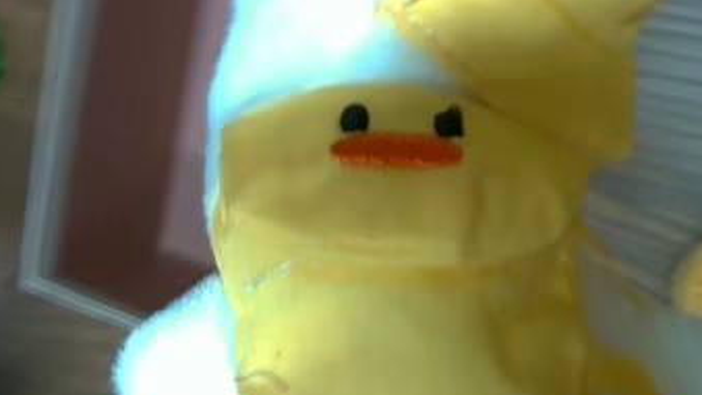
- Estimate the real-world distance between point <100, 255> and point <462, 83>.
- 0.325 meters
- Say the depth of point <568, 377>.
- 0.072 meters
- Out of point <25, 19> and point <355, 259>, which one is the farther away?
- point <25, 19>
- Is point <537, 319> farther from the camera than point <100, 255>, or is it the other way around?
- point <100, 255>
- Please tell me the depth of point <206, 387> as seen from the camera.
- 0.087 meters
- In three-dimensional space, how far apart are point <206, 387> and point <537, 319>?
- 0.043 meters
